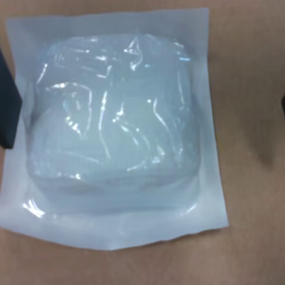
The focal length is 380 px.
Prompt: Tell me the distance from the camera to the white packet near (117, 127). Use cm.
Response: Looking through the camera, the white packet near (117, 127) is about 10.8 centimeters away.

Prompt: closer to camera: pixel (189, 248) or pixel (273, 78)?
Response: Measured from the camera, the closer of pixel (189, 248) and pixel (273, 78) is pixel (189, 248).

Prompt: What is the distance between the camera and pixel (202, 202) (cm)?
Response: Pixel (202, 202) sits 12.4 centimeters from the camera.

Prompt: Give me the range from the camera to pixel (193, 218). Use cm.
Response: The distance from the camera to pixel (193, 218) is 12.2 centimeters.

